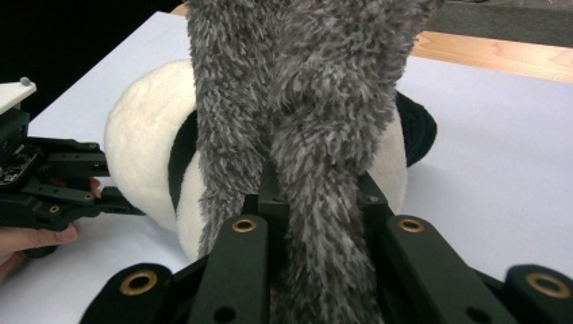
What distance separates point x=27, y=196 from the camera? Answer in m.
0.208
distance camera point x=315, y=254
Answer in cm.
7.4
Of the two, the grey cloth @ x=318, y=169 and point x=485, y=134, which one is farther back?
point x=485, y=134
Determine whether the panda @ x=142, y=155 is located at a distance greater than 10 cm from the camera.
Yes
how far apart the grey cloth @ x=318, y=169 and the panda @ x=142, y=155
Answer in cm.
13.1
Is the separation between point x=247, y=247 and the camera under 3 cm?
No
